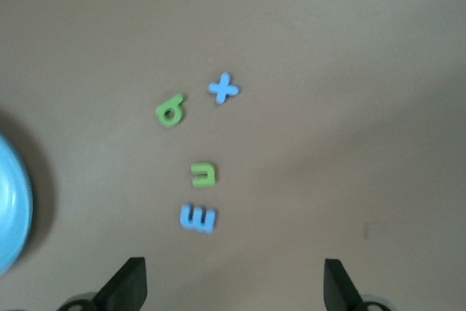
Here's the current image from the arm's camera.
the blue plate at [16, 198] alignment move from the gripper axis = left: 24.3 cm; up: 0.8 cm
